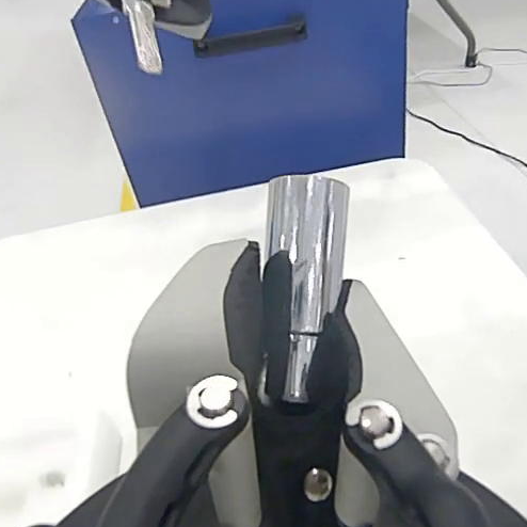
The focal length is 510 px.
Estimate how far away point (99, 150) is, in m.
2.191
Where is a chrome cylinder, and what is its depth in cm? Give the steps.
Location: (308, 209)
Edge pixels: (292, 402), (309, 175)
Apparent size = sqrt((309 - 292)^2 + (402 - 175)^2) = 228 px
True size: about 5.1 cm
Distance = focal length * true size / apparent size = 510 * 5.1 / 228 = 11.4 cm
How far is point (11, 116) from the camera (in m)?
2.629
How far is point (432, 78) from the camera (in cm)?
244.2
